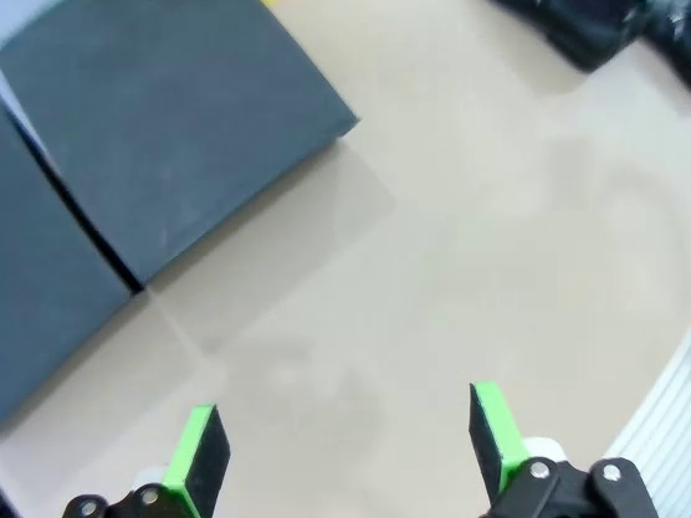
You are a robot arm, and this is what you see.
What distance is point column 179, row 340 from the camera at? Give it in m. 0.356 m
Depth reading at point column 303, row 314? Give it in m. 0.375 m
Is point column 338, row 355 nearer than 0.2 m to the camera or not? No
point column 494, row 204 vs point column 18, row 52, which is further away Point column 494, row 204
Tell me the distance from the viewpoint to point column 250, row 128. Give it in m. 0.330 m
What is the distance between the camera and point column 203, row 373? Give it in m. 0.352 m
